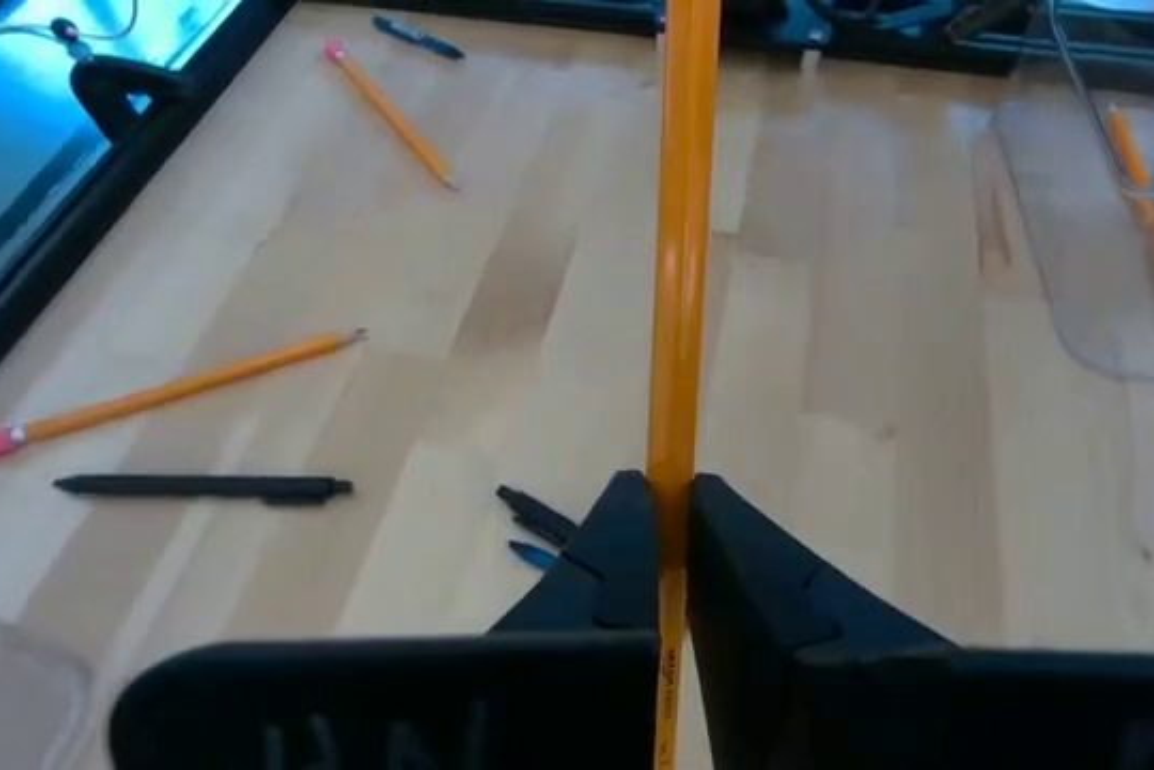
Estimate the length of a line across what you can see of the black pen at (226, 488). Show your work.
True size ≈ 14.3 cm
Edges: (56, 485), (349, 491)
Apparent size = sqrt((349 - 56)^2 + (491 - 485)^2) = 293 px
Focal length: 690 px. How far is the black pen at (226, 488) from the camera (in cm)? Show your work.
Distance = focal length * true size / apparent size = 690 * 14.3 / 293 = 33.7 cm
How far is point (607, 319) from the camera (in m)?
0.38
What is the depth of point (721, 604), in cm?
7.8
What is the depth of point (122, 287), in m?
0.40
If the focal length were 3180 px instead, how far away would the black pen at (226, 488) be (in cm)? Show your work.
Distance = focal length * true size / apparent size = 3180 * 14.3 / 293 = 155.2 cm
